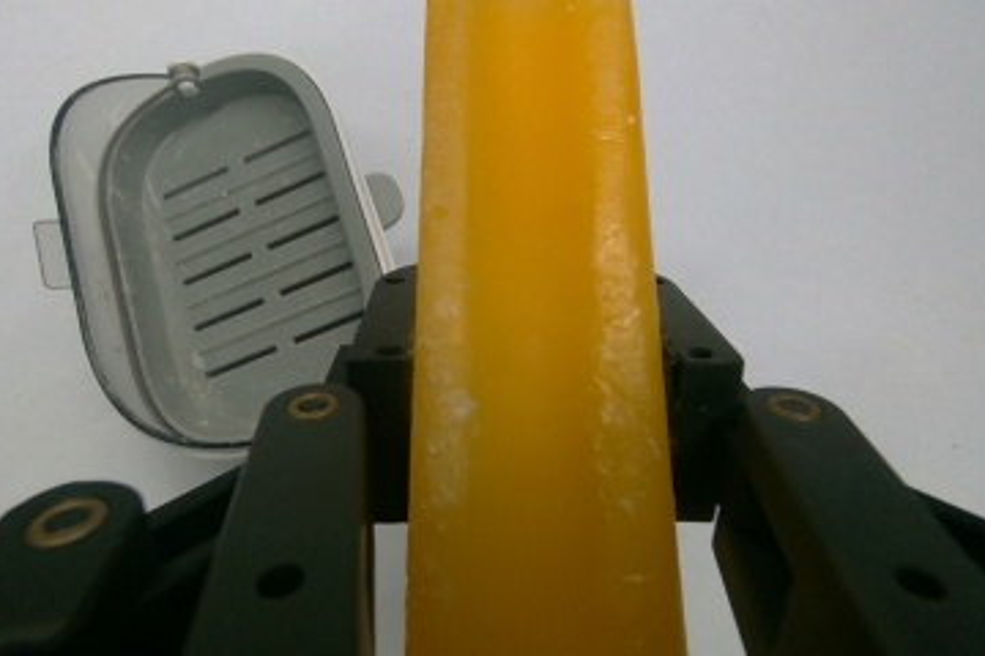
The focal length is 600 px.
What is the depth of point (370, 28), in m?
0.25
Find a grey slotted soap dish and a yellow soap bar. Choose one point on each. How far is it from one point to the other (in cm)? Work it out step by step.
Grey slotted soap dish: pixel (222, 274), depth ≈ 19.2 cm
Yellow soap bar: pixel (532, 329), depth ≈ 7.6 cm
Offset in the image plane ≈ 9.2 cm
Depth offset = 19.2 - 7.6 = 11.6 cm
Total distance = √(offset in the image plane² + depth offset²) = √(9.2² + 11.6²) = 14.8 cm
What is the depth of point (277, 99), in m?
0.20
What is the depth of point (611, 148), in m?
0.08
